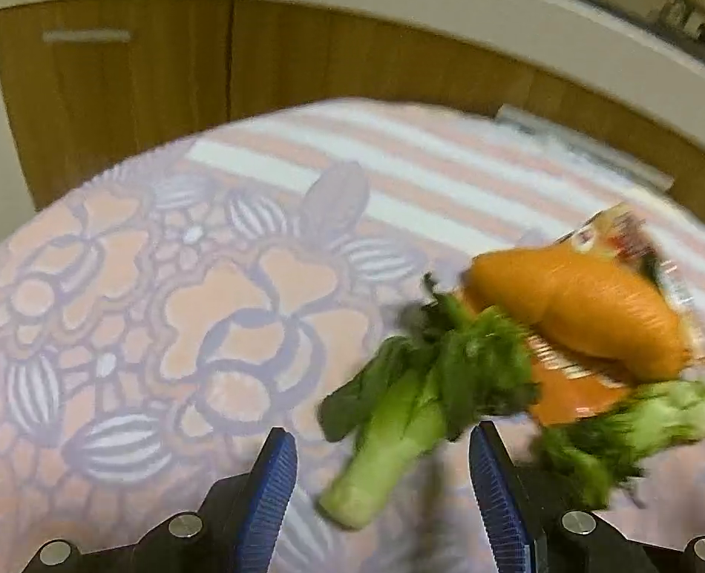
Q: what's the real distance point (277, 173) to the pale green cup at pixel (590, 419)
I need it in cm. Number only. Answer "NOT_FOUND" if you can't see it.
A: NOT_FOUND
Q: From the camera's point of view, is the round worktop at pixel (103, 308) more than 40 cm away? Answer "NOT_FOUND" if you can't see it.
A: No.
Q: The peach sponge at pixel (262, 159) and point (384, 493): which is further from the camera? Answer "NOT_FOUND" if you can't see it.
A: NOT_FOUND
